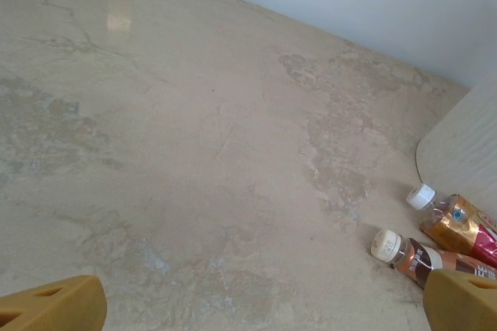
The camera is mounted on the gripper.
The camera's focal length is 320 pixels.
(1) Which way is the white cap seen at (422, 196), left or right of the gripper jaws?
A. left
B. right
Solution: B
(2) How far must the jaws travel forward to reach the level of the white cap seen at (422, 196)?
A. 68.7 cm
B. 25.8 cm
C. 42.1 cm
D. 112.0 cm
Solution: B
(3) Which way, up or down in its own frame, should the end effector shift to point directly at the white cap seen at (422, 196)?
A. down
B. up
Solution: A
